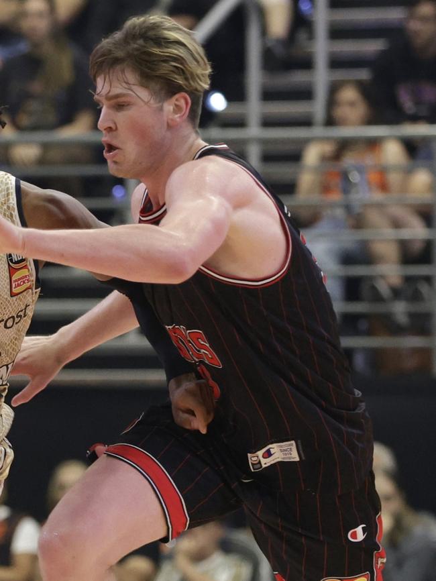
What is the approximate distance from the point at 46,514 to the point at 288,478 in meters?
5.33

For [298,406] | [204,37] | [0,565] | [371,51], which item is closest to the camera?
[298,406]

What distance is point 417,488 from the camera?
10.3 m

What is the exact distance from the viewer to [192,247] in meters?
4.19

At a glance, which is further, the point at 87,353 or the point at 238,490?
the point at 87,353

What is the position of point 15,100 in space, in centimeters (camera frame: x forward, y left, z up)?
(1204, 125, 117)

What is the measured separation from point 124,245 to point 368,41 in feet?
34.9

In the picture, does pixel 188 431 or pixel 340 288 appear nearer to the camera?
pixel 188 431

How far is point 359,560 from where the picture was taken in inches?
228

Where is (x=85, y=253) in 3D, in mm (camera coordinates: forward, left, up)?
(4086, 276, 78)

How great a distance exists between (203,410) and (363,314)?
5.56 metres

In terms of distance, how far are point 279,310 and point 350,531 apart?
2.79ft

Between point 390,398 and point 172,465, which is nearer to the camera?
point 172,465

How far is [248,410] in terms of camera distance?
213 inches

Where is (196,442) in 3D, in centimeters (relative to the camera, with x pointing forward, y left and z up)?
(572, 6, -44)

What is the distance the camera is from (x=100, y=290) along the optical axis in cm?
1151

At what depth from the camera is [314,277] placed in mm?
5363

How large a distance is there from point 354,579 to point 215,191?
5.64 ft

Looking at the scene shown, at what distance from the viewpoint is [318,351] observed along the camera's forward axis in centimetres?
539

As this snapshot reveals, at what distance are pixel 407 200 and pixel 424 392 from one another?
1041 millimetres

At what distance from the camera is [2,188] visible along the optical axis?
5242 mm

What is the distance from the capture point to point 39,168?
11102 millimetres

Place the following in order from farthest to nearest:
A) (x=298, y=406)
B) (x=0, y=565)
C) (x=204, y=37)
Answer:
(x=204, y=37) > (x=0, y=565) > (x=298, y=406)
